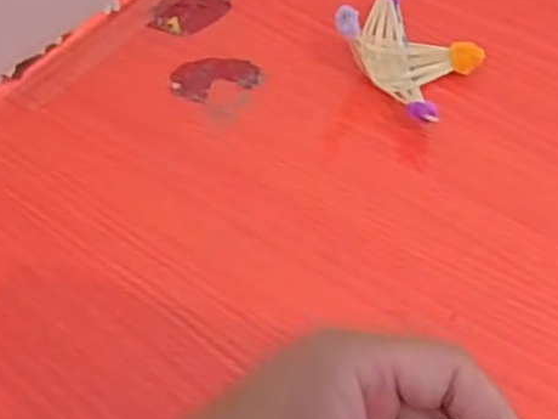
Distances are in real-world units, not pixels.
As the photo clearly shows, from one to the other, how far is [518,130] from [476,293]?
0.390 ft

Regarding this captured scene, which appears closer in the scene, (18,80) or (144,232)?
(144,232)

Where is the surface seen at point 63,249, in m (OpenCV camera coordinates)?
(-0.108, 0.019, 0.400)

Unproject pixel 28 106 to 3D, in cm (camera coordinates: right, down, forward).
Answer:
(-14.7, -6.1, 45.7)

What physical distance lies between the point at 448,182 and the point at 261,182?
0.343 ft

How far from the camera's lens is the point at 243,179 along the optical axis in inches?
16.83

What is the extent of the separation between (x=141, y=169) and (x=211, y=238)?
0.201 feet

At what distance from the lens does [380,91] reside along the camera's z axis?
0.469 m

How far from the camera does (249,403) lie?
9.96 inches

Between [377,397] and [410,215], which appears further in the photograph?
[410,215]

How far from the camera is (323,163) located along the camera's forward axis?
1.434ft

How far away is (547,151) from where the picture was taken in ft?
1.480

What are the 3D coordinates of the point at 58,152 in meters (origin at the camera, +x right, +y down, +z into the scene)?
(-0.123, -0.033, 0.437)

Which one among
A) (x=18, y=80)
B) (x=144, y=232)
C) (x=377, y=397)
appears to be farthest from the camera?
(x=18, y=80)

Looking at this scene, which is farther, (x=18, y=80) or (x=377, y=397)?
(x=18, y=80)

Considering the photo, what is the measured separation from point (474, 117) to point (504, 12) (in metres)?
0.119

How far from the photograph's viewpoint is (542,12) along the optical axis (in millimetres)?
535

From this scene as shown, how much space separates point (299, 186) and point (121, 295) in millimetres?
110

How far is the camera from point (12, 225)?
406 mm

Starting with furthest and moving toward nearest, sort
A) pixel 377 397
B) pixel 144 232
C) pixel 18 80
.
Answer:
pixel 18 80, pixel 144 232, pixel 377 397

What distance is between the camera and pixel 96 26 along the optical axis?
0.497 metres

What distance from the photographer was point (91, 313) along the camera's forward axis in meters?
0.380

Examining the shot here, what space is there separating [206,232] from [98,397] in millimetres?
95
